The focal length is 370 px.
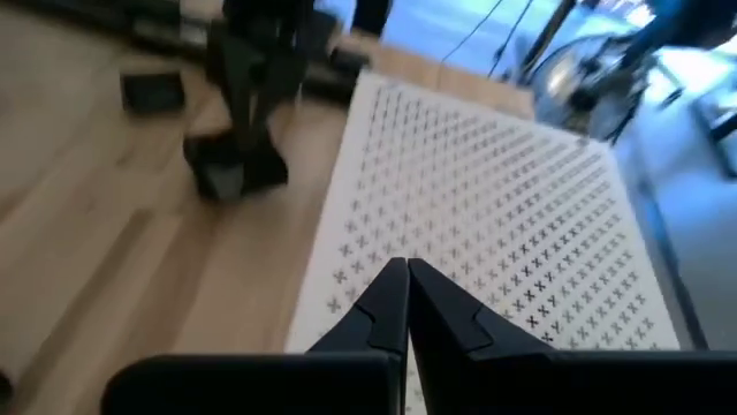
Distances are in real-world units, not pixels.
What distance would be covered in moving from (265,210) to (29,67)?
0.32 metres

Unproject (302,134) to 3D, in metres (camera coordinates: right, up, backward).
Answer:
(-0.091, 0.090, -0.463)

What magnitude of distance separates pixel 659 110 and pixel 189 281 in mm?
3186

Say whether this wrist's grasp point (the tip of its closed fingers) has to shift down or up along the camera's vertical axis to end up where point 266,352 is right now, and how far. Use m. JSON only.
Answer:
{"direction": "down", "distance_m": 0.102}

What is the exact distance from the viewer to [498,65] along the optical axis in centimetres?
226.7

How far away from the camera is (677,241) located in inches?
72.74

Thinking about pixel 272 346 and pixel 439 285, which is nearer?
pixel 439 285

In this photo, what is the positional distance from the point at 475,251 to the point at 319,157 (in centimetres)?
27.0

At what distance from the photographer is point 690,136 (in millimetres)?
2463

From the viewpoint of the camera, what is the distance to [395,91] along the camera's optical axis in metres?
0.30

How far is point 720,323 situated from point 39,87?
7.529 ft

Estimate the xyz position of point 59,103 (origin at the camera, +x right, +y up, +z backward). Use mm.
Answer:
(-345, 113, -403)

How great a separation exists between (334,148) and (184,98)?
7.35 inches

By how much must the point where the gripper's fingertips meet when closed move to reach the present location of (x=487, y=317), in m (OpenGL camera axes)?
(0.010, -0.002, 0.040)

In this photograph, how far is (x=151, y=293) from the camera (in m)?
0.32

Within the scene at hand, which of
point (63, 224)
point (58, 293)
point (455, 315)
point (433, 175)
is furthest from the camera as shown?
point (63, 224)

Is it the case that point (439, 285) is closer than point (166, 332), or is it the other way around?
point (439, 285)

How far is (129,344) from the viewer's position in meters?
0.29

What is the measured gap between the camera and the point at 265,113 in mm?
300

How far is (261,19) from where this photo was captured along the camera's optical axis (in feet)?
0.96

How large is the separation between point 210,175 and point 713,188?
2.82m

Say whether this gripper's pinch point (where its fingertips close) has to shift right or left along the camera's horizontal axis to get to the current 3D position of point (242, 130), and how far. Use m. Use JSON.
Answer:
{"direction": "left", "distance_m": 0.112}

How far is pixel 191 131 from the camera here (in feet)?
1.39

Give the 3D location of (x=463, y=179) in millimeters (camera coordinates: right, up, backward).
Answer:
(61, 20, -261)

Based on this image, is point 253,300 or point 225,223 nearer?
point 253,300

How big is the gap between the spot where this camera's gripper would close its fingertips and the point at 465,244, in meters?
0.13

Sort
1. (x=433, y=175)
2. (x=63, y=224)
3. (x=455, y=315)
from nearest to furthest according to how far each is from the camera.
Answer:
(x=455, y=315) < (x=433, y=175) < (x=63, y=224)
